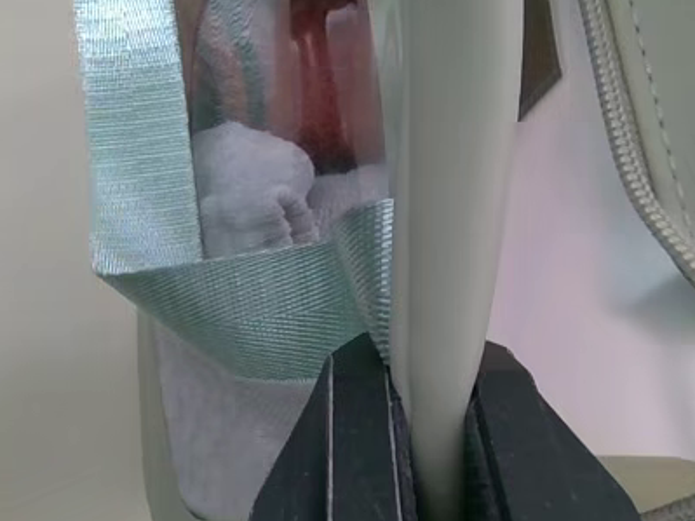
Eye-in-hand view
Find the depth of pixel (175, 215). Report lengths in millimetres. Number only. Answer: 134
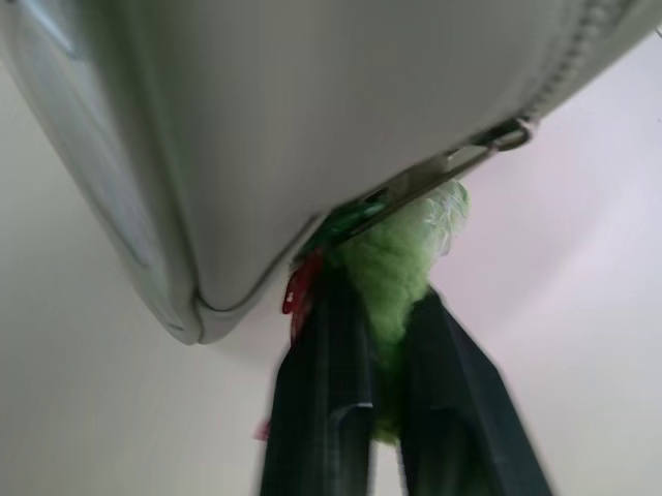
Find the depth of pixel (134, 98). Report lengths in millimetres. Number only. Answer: 72
